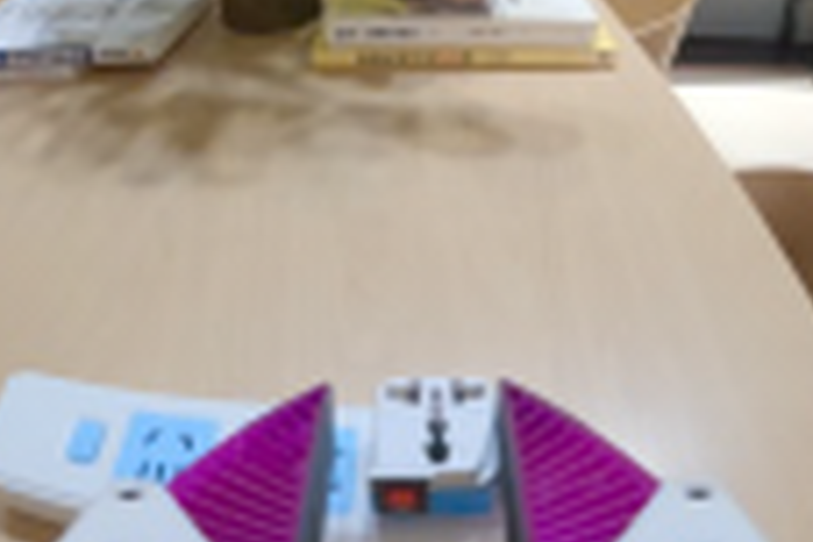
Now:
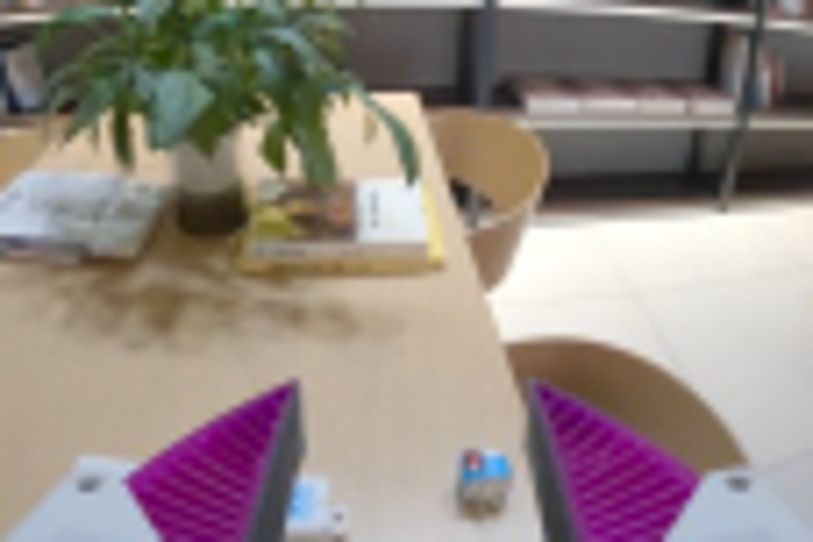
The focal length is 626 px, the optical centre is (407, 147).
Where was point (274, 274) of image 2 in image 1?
[367, 69]
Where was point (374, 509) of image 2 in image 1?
hidden
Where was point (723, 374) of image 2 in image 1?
out of view
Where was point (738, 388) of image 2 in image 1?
out of view
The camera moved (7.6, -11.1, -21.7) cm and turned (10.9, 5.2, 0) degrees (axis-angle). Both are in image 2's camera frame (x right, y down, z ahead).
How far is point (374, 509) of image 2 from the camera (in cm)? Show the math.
In image 1: hidden, so can't triangulate
Estimated depth ≈ 40.3 cm
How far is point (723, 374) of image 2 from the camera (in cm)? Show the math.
In image 1: out of view, so can't triangulate
Estimated depth ≈ 148.4 cm
